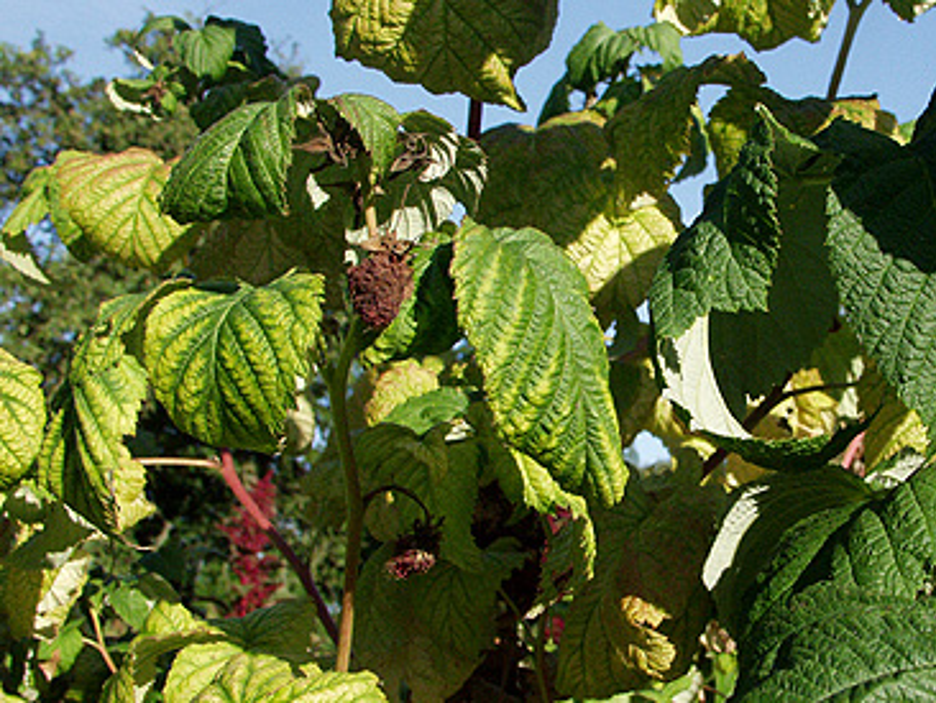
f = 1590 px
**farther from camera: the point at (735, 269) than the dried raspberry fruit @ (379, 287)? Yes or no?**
No.

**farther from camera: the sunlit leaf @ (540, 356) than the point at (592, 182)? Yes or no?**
No.

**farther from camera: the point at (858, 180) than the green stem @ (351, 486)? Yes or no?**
No.

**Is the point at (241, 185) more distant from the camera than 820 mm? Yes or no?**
No.

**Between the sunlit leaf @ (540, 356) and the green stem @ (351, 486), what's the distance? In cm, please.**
7.6 cm or so.

